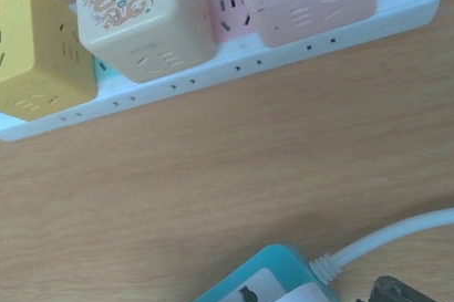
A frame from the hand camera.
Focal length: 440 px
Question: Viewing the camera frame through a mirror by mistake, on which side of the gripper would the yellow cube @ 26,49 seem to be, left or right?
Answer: right

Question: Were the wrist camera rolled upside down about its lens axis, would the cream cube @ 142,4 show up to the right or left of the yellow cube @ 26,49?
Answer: left

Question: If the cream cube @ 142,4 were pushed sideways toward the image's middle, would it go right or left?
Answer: right

